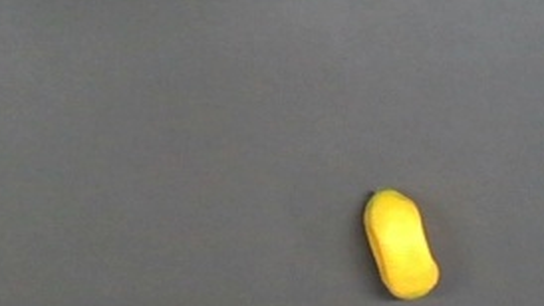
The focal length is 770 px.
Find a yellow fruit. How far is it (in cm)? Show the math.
Position in the image: (394, 221)
Edges: (381, 189), (417, 297)
Size in the image = √((417 − 381)² + (297 − 189)²) = 114 px
Physical size ≈ 8.5 cm
Distance = focal length × physical size ÷ size in the image = 770 × 8.5 ÷ 114 = 57.4 cm
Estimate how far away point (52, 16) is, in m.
0.568
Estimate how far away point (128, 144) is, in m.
0.586
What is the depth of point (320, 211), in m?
0.602
